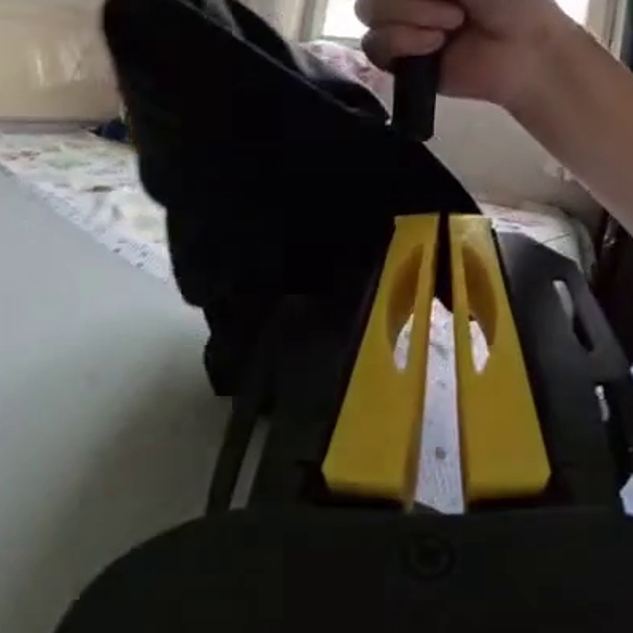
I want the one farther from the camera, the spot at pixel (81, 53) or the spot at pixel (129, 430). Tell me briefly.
The spot at pixel (81, 53) is further away.
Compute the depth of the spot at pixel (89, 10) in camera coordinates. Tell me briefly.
It's 2.31 m away.
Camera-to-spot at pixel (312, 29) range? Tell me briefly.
The spot at pixel (312, 29) sits about 2.53 m away.
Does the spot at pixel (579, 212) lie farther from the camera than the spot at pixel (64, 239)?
yes
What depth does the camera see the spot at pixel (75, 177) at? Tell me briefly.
1.29 m from the camera.
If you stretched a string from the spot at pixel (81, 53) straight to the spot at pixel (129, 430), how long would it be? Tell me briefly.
approx 2.99 m
